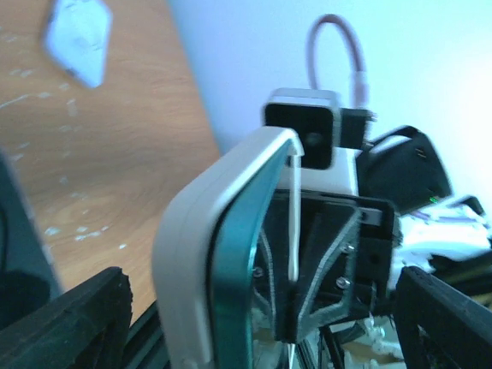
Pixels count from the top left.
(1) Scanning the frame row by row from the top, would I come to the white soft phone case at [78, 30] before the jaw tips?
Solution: Yes.
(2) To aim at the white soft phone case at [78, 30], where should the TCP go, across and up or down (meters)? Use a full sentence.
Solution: In its own frame, the gripper should go toward the white soft phone case at [78, 30] by 0.222 m to the left and 0.051 m up.
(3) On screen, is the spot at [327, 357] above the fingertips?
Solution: No.
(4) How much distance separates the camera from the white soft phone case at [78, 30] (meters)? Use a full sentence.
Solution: From where the picture was taken, the white soft phone case at [78, 30] is about 0.400 m away.
